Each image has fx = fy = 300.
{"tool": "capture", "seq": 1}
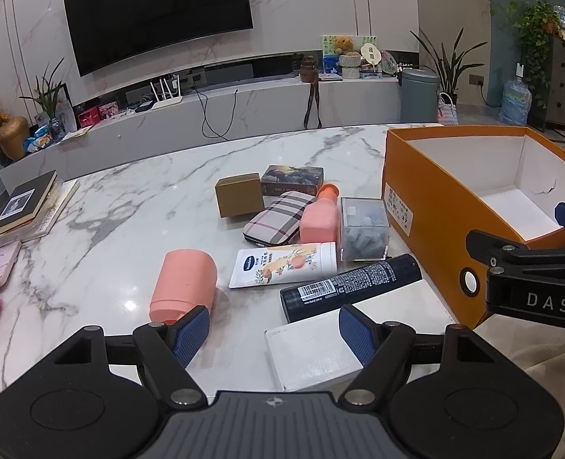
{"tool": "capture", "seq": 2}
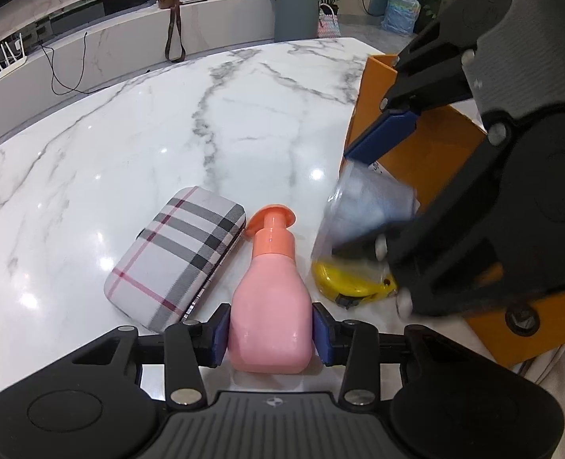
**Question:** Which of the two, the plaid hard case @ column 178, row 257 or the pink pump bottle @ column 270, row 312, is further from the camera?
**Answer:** plaid hard case

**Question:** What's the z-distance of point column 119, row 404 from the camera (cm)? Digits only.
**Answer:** 4.9

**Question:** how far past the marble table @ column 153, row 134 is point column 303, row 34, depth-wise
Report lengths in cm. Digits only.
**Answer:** 109.7

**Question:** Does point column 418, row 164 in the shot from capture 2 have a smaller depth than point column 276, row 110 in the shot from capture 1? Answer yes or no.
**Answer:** Yes

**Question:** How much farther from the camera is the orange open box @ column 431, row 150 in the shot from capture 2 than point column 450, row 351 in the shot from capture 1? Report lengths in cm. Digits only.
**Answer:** 8.3

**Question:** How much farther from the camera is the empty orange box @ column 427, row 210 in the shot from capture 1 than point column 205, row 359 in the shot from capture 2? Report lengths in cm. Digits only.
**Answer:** 16.9

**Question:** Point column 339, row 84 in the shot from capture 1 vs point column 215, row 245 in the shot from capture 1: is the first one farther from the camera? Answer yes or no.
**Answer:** Yes

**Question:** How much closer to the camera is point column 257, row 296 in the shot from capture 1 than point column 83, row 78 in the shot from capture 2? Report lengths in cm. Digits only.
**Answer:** 80.0

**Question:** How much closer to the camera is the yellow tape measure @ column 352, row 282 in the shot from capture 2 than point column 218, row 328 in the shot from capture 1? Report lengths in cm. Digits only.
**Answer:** 9.2

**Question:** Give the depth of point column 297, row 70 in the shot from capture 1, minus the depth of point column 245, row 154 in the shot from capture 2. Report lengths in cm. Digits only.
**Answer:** 152.2

